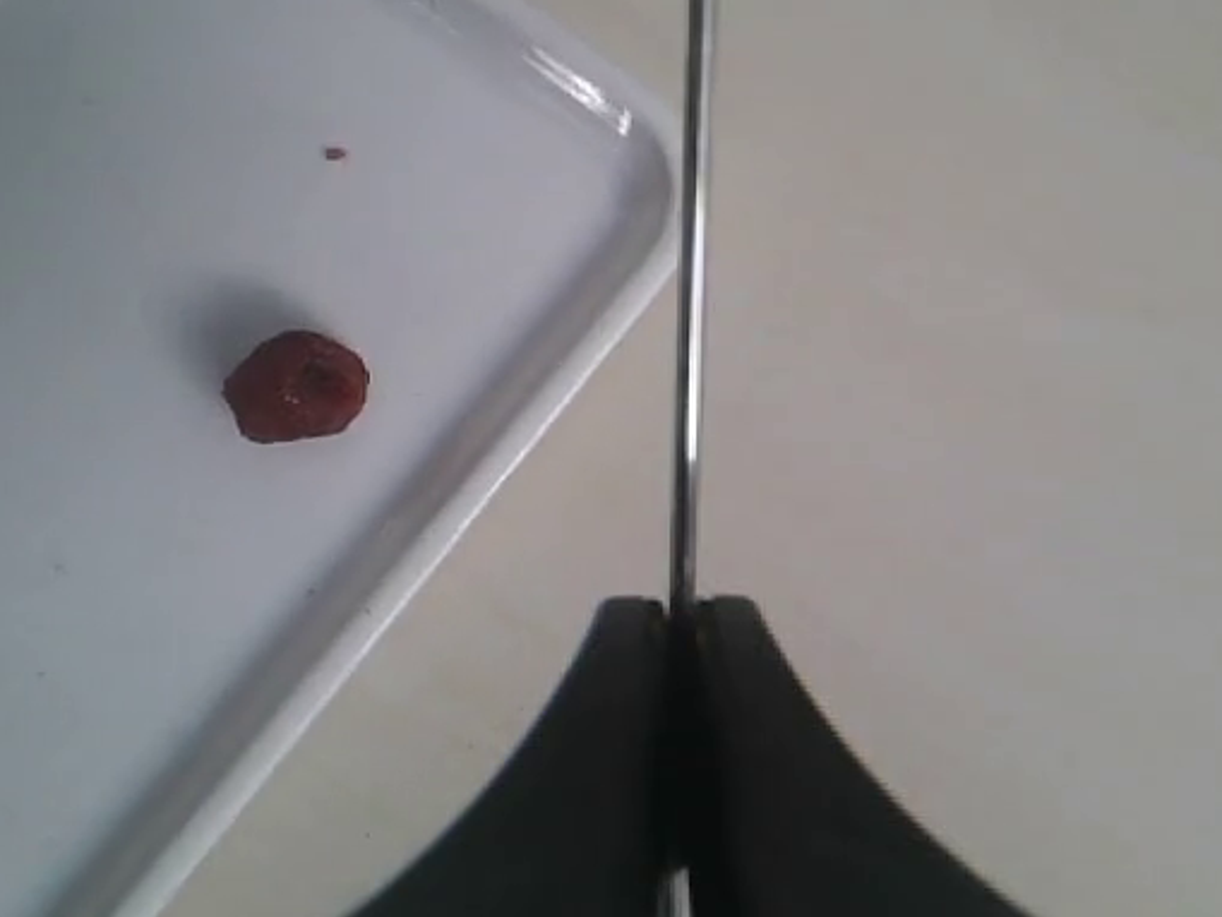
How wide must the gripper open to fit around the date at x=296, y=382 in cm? 2.8cm
